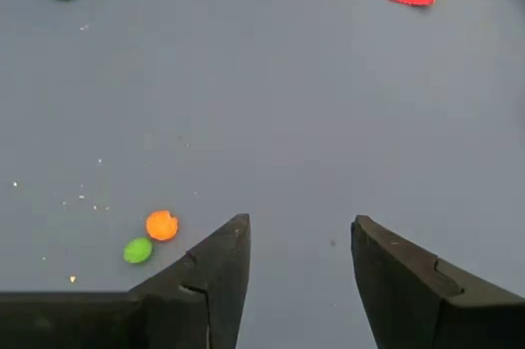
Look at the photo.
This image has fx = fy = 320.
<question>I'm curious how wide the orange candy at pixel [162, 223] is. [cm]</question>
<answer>1.6 cm</answer>
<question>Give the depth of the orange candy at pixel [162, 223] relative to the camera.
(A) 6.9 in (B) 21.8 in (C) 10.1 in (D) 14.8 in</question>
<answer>(A)</answer>
